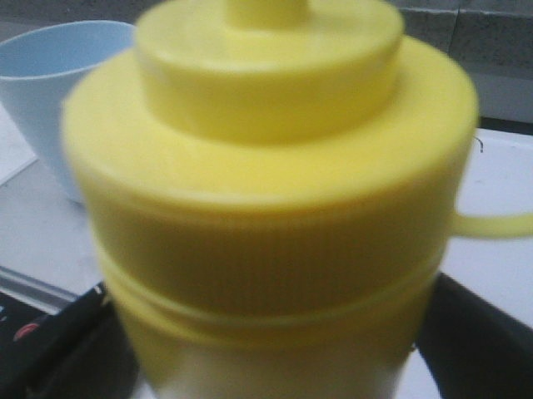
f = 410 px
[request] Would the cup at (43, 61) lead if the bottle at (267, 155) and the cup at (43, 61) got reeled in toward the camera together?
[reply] No.
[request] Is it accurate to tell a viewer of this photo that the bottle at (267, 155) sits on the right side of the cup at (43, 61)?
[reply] Yes.
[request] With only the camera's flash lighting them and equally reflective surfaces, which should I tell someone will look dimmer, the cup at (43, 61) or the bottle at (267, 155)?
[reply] The cup.
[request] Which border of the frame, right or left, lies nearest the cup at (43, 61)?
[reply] Left.
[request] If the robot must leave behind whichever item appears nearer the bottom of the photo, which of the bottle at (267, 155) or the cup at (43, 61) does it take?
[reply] The cup.
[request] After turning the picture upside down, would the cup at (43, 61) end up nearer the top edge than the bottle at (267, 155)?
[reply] No.
